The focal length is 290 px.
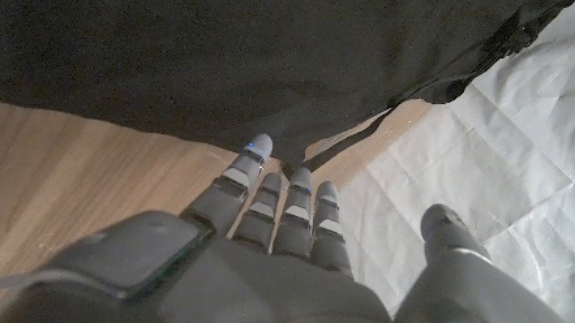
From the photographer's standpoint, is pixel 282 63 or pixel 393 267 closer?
pixel 282 63

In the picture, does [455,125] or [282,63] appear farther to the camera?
[455,125]

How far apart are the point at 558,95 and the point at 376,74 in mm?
394

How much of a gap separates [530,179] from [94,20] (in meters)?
0.601

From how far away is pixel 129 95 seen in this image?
0.535ft

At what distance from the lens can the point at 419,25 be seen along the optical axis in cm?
28.0

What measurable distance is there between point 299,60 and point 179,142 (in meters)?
0.102

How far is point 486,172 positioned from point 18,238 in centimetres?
61.5

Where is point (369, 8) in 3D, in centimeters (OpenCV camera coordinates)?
(6.2, -10.4, 21.9)

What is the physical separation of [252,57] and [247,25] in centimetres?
2.1

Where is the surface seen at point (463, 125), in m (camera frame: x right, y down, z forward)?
(0.335, -0.062, 0.528)

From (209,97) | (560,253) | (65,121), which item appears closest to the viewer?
(65,121)

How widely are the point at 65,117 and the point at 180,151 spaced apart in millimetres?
76

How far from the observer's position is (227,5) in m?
0.156

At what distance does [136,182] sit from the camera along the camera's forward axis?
8.75 inches

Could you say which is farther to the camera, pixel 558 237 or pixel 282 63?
pixel 558 237

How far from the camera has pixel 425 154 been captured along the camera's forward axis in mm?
555

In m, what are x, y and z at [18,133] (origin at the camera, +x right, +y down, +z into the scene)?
(-0.126, -0.011, 0.151)

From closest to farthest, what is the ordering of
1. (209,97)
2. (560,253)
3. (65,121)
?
(65,121) → (209,97) → (560,253)

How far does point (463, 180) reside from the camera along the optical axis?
20.36 inches

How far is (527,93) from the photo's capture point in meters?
0.484

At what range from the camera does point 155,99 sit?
0.173 metres

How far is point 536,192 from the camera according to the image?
45.5 centimetres
